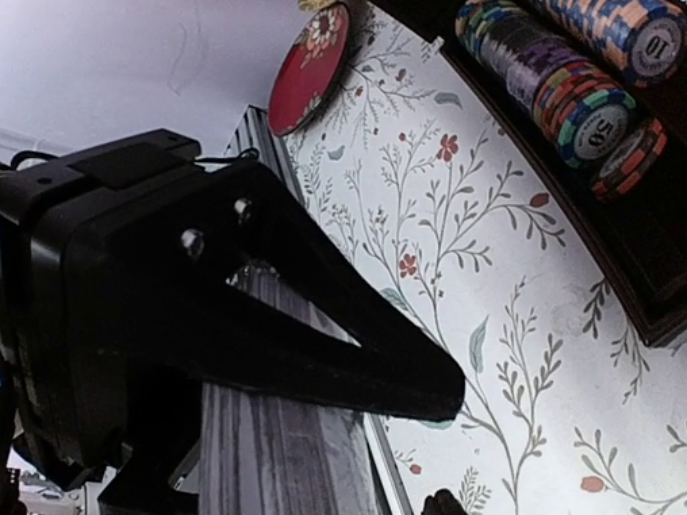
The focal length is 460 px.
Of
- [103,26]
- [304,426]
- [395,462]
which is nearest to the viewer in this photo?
[304,426]

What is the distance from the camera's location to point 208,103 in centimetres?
62.2

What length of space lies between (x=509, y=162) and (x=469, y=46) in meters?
0.07

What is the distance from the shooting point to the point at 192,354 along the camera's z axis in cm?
7.7

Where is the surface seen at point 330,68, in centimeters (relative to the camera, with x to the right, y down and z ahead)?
(-1.2, -18.1, 41.6)

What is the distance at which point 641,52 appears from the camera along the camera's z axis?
0.467 feet

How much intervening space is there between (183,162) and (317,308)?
4.9 centimetres

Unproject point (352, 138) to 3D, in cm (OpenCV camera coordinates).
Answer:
(0.7, -9.9, 37.7)

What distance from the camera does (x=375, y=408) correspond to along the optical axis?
87mm

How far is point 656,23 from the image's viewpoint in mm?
133

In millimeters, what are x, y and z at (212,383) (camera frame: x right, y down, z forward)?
(-24, 23, 82)

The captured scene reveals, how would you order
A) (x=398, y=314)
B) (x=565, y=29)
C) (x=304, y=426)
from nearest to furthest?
(x=304, y=426)
(x=398, y=314)
(x=565, y=29)

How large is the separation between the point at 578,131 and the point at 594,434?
0.12m

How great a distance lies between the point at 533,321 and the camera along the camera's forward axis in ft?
0.65

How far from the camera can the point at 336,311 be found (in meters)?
0.11

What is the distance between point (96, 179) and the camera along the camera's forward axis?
8.5 centimetres

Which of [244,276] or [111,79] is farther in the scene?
[111,79]

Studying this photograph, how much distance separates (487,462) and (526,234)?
0.366ft

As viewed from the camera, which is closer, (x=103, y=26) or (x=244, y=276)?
(x=244, y=276)

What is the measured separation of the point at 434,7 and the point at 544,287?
16.9cm

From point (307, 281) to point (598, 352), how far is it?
131mm

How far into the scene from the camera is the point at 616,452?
0.15 m

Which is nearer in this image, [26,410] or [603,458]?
[26,410]
